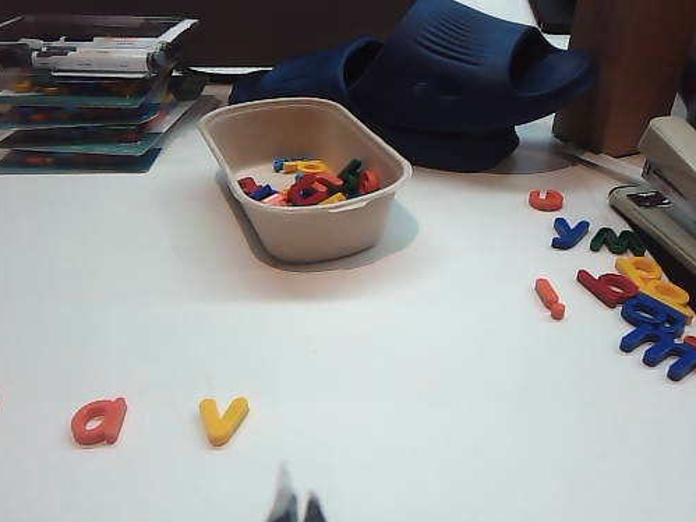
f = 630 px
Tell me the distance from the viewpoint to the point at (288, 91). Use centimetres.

55

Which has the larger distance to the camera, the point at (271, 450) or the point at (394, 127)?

point at (394, 127)

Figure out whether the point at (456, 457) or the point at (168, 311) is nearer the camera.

point at (456, 457)

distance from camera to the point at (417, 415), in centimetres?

30

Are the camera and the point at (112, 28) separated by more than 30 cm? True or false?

True.

